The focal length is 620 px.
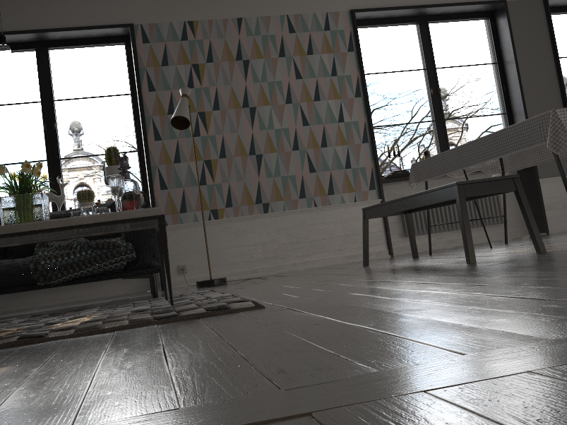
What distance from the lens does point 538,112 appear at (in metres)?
6.98

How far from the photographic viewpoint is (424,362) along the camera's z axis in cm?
104

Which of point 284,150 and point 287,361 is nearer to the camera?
point 287,361

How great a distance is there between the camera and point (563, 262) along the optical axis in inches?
108

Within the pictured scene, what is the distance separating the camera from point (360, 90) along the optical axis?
21.5ft

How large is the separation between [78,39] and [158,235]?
3.32m

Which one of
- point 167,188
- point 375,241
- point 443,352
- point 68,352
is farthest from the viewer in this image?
point 375,241

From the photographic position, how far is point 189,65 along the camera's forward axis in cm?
616

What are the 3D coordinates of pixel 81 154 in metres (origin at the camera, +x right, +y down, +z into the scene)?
(-11.74, -3.38, 35.72)

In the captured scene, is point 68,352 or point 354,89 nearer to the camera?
point 68,352

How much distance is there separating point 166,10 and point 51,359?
5085 mm

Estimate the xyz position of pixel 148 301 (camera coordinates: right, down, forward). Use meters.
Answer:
(-0.83, 0.55, 3.81)

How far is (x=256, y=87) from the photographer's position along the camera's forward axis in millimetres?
6293

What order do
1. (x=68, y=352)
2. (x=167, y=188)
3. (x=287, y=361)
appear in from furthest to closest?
(x=167, y=188) > (x=68, y=352) > (x=287, y=361)

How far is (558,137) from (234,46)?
12.0ft

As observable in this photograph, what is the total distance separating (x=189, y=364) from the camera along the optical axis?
132 cm

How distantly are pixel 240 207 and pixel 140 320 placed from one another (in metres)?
3.78

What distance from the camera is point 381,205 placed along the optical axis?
4.60m

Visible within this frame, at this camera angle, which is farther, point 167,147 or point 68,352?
point 167,147

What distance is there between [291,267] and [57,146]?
2.58 metres

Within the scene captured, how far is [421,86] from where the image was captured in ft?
134

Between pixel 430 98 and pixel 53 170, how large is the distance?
4.07m

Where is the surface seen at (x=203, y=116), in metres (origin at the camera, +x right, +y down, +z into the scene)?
(-0.79, -0.95, 6.15)
